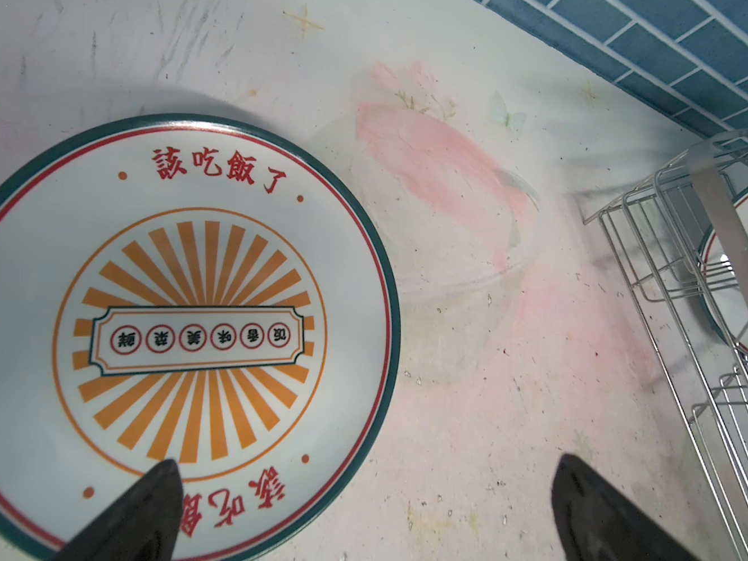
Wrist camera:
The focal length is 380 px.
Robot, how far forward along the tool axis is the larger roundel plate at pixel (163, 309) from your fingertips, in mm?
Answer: 80 mm.
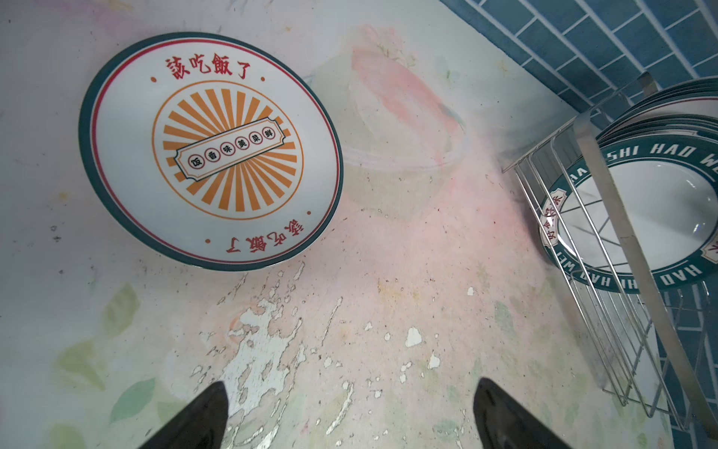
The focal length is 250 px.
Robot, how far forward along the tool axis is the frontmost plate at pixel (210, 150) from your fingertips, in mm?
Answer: 155 mm.
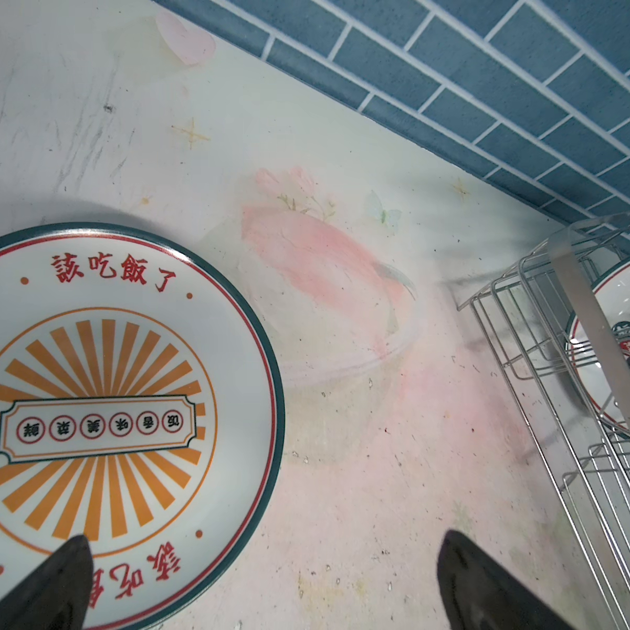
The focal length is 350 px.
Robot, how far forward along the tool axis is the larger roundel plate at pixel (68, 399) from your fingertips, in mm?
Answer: 82 mm.
